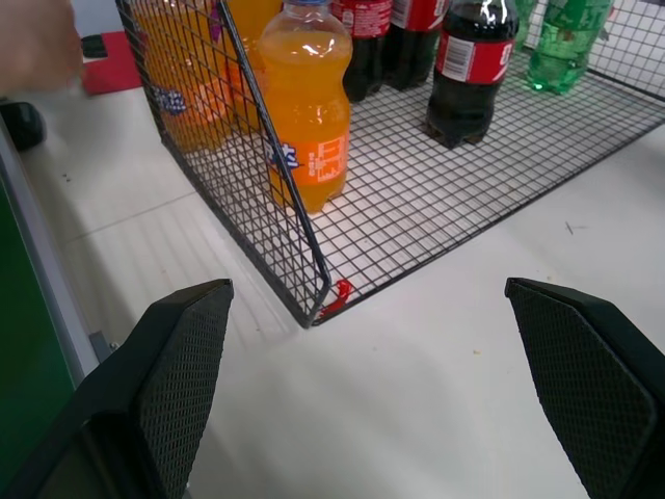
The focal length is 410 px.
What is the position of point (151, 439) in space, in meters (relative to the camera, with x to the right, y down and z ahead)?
(-0.027, 0.028, 0.060)

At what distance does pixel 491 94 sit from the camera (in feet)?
1.129

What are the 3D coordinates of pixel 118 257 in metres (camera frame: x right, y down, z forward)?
(-0.152, 0.003, 0.287)

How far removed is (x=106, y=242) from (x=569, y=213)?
35.6 centimetres

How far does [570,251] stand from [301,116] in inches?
8.45

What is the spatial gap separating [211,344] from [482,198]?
11.58 inches

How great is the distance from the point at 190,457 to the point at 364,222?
25.2cm

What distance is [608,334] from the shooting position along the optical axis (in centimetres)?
6.9

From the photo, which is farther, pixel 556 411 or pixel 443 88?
pixel 443 88

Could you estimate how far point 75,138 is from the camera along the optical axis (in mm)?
384

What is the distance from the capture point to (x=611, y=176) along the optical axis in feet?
1.162

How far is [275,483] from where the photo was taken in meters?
0.192

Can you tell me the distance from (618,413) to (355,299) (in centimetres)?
20.0

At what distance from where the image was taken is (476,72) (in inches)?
12.84

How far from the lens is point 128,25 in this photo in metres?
0.304

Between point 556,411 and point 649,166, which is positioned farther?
point 649,166

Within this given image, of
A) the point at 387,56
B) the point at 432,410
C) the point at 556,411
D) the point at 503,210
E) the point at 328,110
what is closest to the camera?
the point at 556,411

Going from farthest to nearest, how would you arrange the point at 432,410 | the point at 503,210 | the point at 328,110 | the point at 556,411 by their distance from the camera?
the point at 503,210 → the point at 328,110 → the point at 432,410 → the point at 556,411

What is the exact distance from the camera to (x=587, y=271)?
28.1cm

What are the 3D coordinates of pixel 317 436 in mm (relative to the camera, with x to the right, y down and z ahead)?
(-8, 93, 207)

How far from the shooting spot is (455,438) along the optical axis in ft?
0.675

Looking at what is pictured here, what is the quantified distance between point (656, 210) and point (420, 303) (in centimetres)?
22.6

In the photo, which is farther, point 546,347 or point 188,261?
point 188,261
